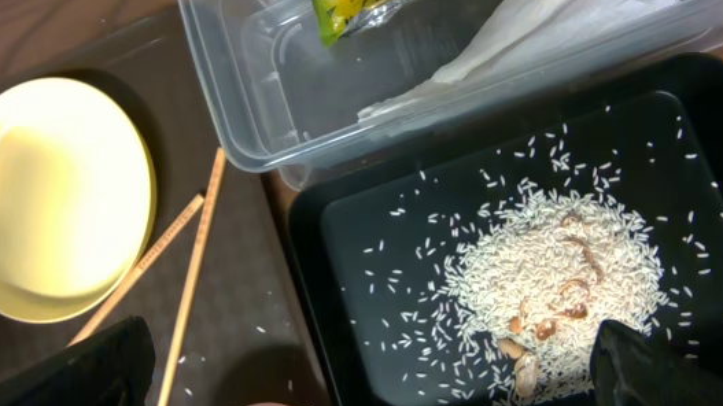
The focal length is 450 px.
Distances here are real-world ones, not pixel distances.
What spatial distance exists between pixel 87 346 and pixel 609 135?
299 millimetres

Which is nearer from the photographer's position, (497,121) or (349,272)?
(497,121)

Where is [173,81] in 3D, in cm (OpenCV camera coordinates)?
(-14.6, -9.4, 34.4)

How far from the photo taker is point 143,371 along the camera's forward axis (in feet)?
0.314

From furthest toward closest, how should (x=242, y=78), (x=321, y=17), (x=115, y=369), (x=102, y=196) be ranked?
(x=102, y=196)
(x=321, y=17)
(x=242, y=78)
(x=115, y=369)

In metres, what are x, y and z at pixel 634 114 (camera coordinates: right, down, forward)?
(0.175, -0.057, 0.280)

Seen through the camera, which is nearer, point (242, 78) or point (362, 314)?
point (242, 78)

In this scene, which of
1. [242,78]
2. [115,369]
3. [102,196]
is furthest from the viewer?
[102,196]

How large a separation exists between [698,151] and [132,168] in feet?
1.298

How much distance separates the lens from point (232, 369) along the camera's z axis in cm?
32.4

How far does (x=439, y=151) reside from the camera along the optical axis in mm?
299

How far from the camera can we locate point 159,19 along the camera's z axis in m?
0.348

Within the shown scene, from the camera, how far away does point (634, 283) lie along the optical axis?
0.275m

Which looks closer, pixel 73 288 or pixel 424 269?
pixel 424 269

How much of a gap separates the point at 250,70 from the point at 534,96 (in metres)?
0.196

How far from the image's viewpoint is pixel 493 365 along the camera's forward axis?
0.289m

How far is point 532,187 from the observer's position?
290 millimetres

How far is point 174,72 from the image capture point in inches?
13.54

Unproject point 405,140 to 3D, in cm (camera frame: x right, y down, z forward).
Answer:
(3.0, -4.2, 29.8)

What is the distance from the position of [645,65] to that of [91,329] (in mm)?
439

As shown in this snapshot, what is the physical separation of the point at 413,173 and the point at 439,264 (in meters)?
0.064

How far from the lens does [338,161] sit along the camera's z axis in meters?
0.301

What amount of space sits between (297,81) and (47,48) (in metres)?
0.223
